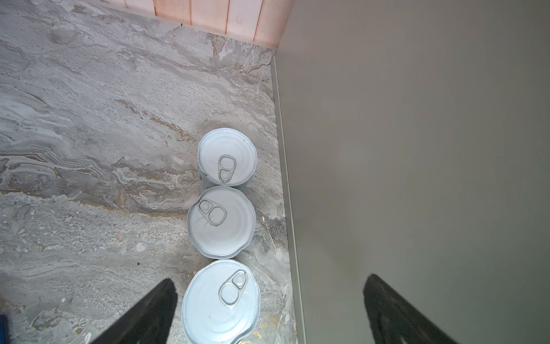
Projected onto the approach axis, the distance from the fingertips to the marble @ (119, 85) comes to 26.1 cm.
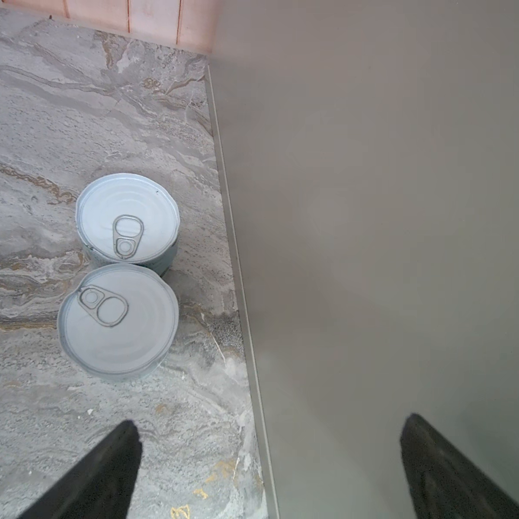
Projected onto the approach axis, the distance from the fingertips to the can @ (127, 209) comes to 16.6 cm.
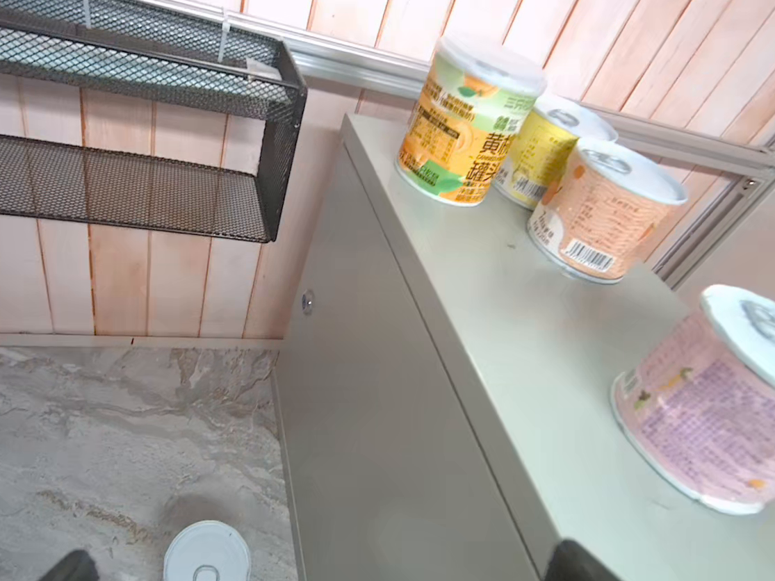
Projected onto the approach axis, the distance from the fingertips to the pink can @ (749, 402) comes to 8.3 cm.
